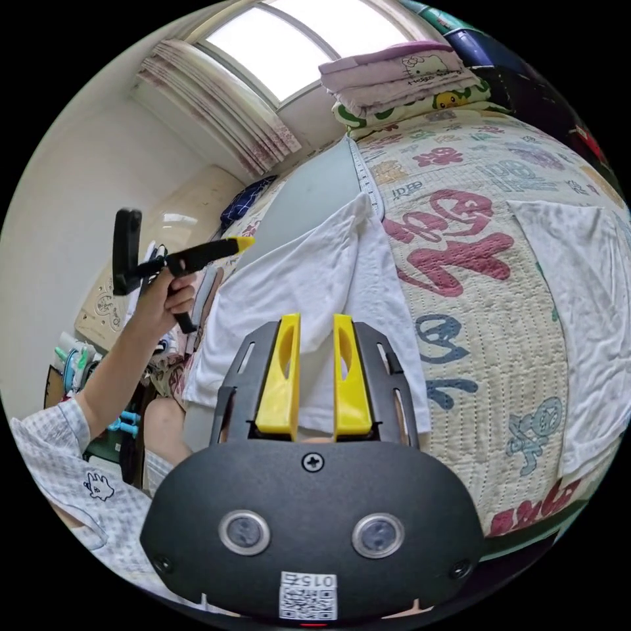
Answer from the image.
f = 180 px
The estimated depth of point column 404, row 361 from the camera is 0.182 metres.
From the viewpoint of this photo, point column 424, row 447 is 0.136 metres away.
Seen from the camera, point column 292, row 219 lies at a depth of 0.538 metres.
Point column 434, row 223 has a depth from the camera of 0.248 metres.
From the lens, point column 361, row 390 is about 0.071 metres away.
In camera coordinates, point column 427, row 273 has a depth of 0.226 metres.
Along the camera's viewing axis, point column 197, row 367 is 0.443 metres out.
